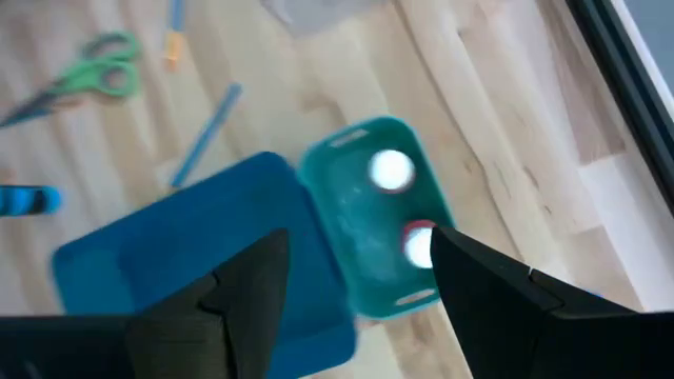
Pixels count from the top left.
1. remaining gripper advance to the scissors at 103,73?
315 mm
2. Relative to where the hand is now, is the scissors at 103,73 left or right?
Left
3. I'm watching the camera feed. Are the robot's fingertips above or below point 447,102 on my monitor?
Below
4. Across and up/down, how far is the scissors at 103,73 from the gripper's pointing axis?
276 mm left; 41 mm up
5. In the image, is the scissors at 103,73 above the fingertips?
Yes
